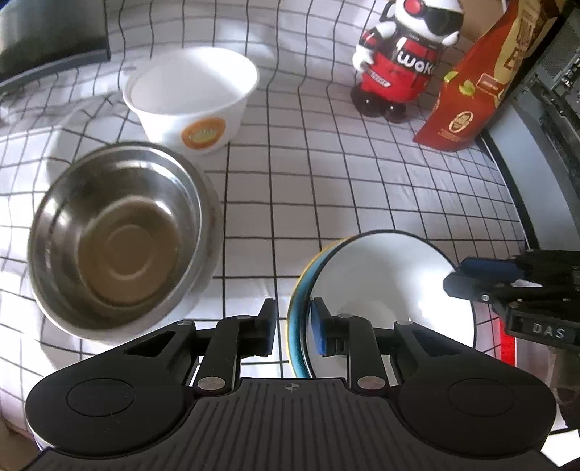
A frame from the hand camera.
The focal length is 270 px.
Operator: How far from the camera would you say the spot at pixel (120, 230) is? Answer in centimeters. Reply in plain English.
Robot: From where the picture was taken, the spot at pixel (120, 230) is about 22.4 centimeters away.
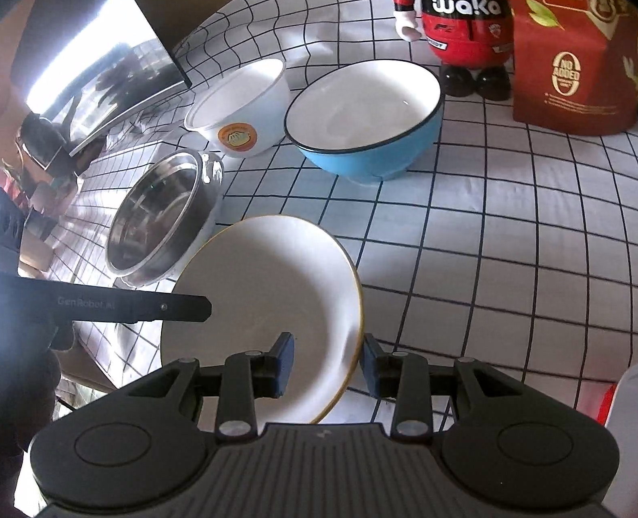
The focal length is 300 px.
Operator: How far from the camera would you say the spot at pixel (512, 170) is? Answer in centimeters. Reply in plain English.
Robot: From where the picture was taken, the spot at pixel (512, 170) is about 22.3 centimeters away.
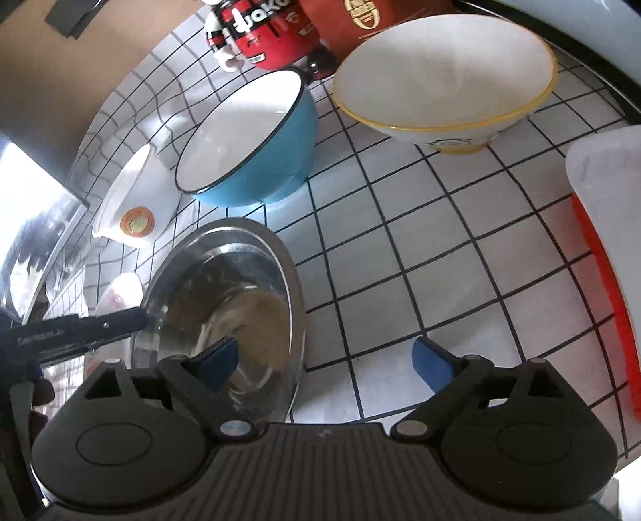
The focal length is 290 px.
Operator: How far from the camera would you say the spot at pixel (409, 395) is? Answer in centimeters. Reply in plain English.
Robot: From where the picture was taken, the spot at pixel (409, 395) is about 14.6 centimeters away.
